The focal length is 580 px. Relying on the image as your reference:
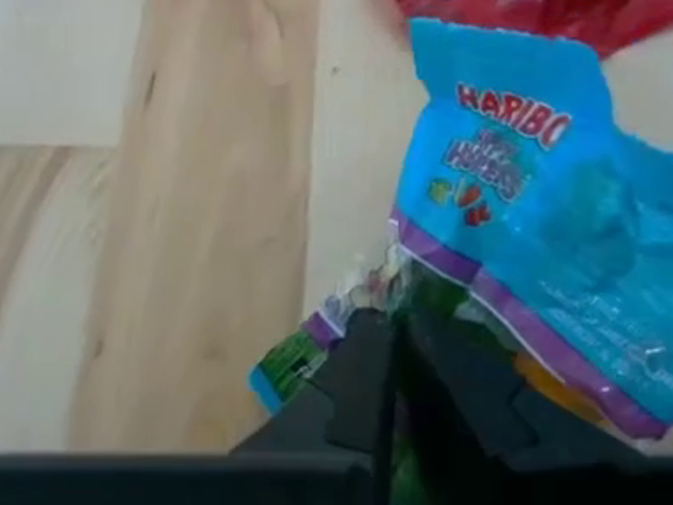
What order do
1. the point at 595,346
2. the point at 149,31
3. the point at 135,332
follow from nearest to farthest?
the point at 595,346, the point at 135,332, the point at 149,31

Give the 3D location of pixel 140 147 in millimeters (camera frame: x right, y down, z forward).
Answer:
(-44, -23, 129)

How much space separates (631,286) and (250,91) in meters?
0.090

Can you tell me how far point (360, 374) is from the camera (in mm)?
77

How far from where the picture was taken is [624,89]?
0.431 feet

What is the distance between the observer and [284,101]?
0.132 m

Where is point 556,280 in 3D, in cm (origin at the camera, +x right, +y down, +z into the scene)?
(3.5, 0.4, 9.0)

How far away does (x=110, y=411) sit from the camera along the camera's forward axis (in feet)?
0.368

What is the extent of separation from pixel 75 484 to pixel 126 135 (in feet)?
0.351

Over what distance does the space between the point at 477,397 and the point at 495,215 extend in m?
0.036

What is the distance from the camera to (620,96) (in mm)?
131

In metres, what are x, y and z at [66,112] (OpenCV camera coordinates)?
(-0.062, -0.032, 0.131)

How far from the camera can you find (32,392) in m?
0.113

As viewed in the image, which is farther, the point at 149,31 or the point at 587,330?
the point at 149,31

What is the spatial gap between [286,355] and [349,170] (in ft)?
0.141

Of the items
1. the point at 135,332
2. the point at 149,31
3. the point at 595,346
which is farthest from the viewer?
the point at 149,31

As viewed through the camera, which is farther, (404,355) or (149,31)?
(149,31)

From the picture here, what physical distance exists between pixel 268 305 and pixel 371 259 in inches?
0.91

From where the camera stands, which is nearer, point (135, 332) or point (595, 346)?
point (595, 346)

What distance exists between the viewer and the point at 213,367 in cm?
11.4

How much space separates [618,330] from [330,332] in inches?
1.94

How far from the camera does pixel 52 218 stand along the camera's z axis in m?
0.124

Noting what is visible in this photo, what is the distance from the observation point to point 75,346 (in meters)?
0.116
